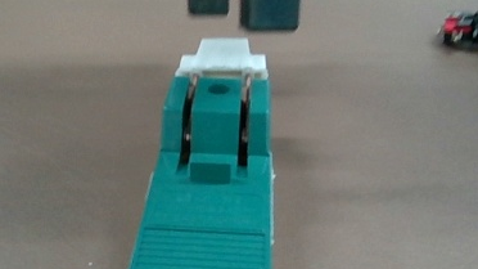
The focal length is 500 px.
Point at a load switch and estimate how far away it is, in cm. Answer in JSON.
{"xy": [203, 246], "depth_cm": 15.6}
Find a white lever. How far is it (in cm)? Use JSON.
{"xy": [222, 59], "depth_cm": 21.7}
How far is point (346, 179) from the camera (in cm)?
22.9
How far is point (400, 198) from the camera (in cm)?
21.8
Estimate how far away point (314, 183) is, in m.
0.227
